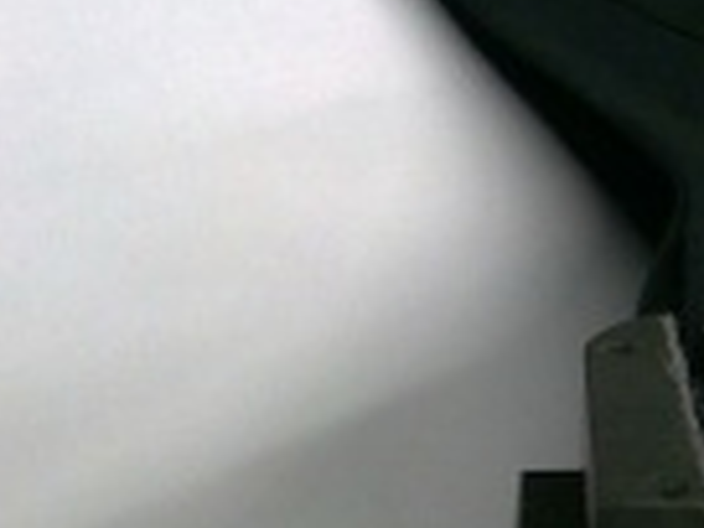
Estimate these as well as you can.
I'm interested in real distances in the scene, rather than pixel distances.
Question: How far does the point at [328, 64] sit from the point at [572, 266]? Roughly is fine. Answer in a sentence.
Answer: It's about 6 cm.

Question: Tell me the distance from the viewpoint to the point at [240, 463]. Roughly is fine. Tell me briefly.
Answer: Depth: 17 cm.

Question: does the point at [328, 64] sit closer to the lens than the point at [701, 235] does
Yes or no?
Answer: no

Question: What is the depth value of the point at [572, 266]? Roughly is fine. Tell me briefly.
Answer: Around 21 cm.

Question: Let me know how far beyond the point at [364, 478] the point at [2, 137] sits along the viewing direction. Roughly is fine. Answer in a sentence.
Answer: It's 3 cm deeper.

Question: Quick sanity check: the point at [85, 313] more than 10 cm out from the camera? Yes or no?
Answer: yes

